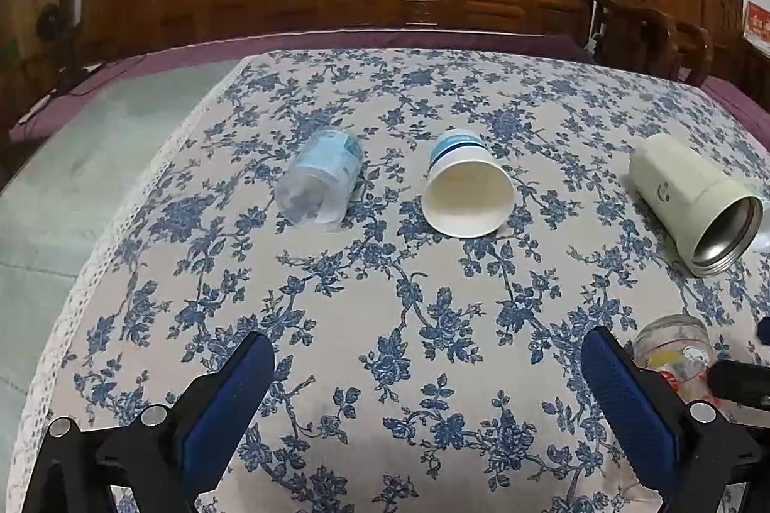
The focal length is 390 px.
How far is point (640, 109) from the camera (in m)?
0.55
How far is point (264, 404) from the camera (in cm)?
19.9
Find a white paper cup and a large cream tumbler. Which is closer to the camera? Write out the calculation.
White paper cup: pixel (469, 195), depth ~ 29.6 cm
Large cream tumbler: pixel (710, 215), depth ~ 24.4 cm
Compare the depths: 24.4 < 29.6
Closer to the camera: large cream tumbler
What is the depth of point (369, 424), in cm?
19.7
